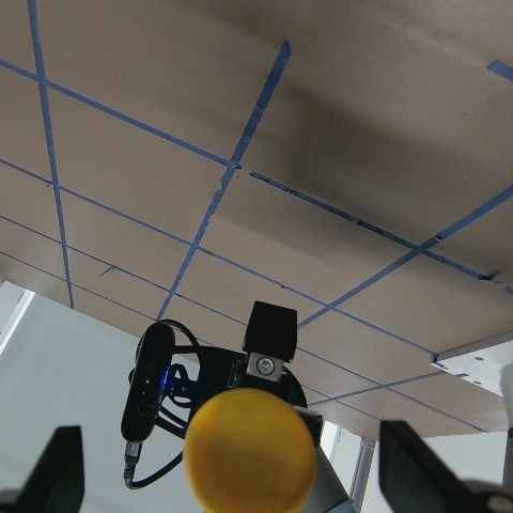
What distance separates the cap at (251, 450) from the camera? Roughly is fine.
~6 inches
